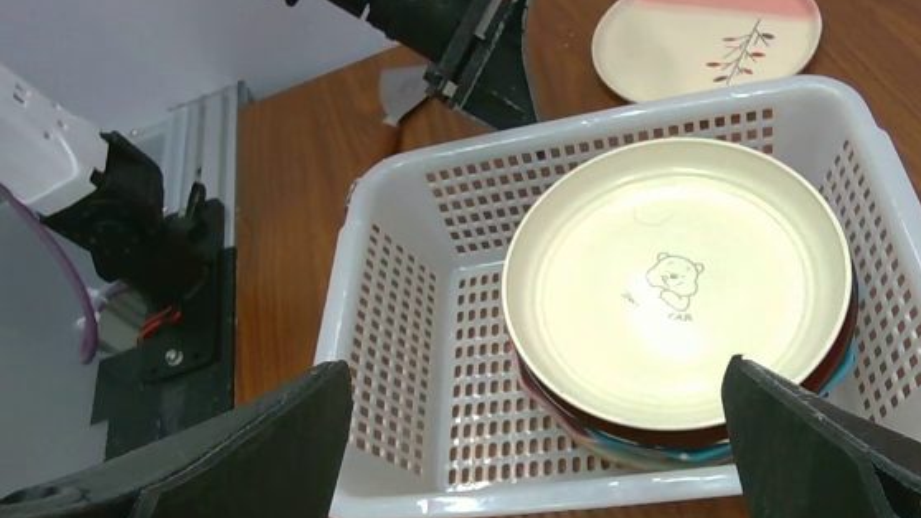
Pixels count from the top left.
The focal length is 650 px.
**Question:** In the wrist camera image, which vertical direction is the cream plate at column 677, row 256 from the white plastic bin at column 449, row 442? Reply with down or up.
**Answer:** Up.

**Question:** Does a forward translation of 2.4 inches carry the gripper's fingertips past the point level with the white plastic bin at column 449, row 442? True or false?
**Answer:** False.

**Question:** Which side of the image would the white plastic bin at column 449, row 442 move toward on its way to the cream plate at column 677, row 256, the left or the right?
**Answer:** Right.

